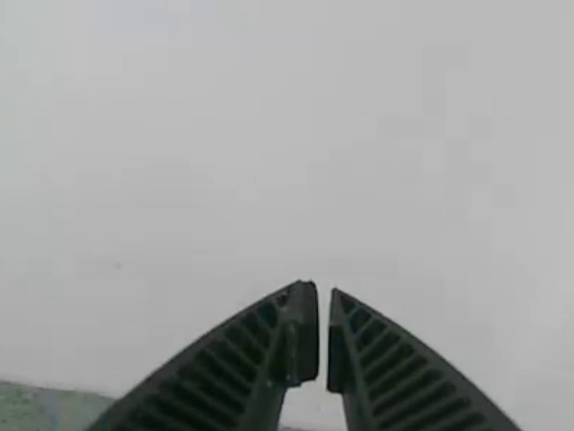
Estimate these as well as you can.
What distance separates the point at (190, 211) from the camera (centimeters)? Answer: 52.3cm
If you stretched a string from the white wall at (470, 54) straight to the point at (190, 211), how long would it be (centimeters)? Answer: 25.3cm
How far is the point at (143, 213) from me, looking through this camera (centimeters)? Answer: 51.8cm
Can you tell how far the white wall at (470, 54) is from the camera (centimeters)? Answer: 49.9cm
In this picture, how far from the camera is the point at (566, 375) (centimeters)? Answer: 61.9cm
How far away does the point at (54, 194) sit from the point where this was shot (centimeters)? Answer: 49.9cm
